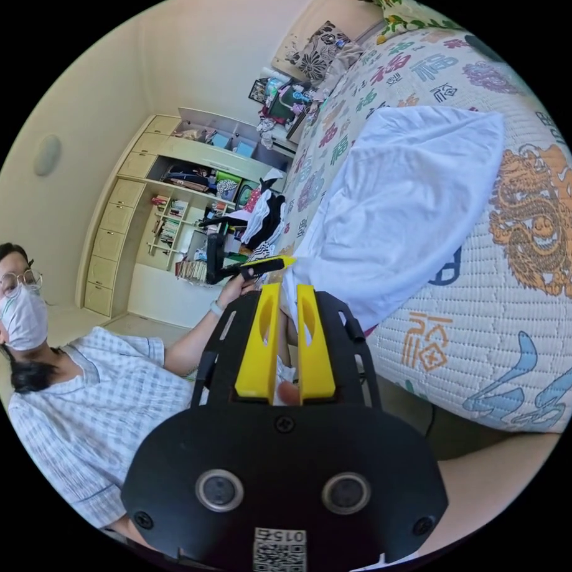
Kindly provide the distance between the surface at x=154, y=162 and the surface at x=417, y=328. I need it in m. 3.48 m
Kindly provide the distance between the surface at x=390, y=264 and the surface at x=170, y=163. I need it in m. 3.62 m
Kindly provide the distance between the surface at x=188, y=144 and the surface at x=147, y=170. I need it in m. 0.80 m
